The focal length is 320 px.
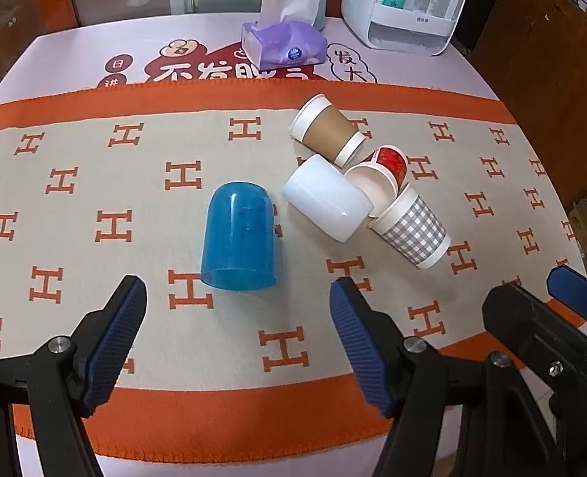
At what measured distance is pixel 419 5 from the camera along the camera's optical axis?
0.551m

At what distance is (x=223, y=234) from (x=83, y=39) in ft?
2.052

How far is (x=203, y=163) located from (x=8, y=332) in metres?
0.341

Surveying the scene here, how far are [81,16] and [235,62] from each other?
48.1cm

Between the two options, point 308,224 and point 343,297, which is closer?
point 343,297

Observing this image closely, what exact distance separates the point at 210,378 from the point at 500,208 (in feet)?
1.660

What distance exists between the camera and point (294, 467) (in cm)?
26.9

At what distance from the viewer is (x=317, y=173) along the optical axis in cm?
35.7

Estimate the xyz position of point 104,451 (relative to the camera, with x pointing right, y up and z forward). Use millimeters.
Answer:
(-176, -230, 233)

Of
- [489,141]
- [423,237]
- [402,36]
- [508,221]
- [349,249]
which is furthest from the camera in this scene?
[402,36]

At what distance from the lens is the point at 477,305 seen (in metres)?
0.384

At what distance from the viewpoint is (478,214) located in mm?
454

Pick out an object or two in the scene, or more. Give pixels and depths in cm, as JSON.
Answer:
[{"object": "bench", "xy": [39, 158], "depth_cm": 35.9}, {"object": "blue cup", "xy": [239, 240], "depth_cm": 30.9}, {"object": "white cup", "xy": [326, 205], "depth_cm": 35.4}]

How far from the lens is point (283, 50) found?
0.498m

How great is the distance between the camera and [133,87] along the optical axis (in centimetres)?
45.2

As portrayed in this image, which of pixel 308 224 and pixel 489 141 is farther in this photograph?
pixel 489 141

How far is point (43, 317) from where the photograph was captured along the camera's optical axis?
0.276m

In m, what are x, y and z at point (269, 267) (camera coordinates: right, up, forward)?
(-0.023, -0.029, 0.321)
